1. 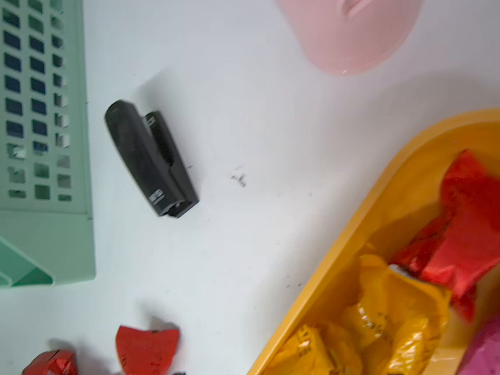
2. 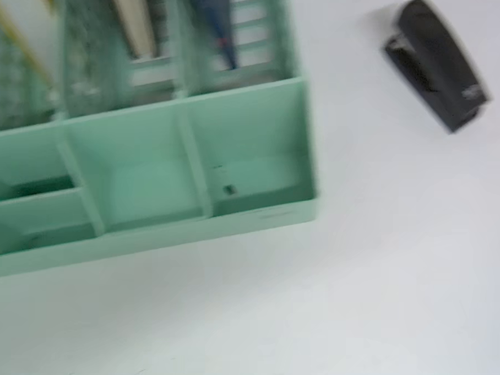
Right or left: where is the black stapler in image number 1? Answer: left
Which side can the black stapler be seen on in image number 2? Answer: right
